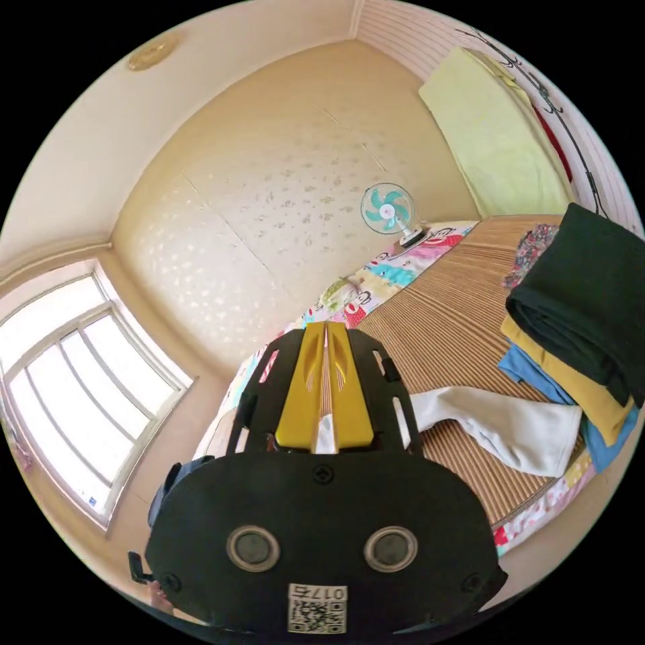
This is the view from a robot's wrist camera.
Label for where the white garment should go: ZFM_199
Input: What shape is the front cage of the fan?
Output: The front cage of the fan is round.
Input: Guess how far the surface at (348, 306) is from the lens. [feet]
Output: 4.5 ft
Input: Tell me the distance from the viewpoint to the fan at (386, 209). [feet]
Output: 4.2 ft
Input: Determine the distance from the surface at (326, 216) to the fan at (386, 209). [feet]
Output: 1.8 ft
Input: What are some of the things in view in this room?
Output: Fan, window, bed, folded clothes, gripper
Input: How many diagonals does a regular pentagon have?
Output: A regular pentagon has five diagonals.
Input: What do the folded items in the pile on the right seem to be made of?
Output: They seem to be made of fabric.
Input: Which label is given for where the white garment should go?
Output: The white garment should go to ZFM_199.
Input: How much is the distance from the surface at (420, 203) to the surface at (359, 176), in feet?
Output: 2.2 ft
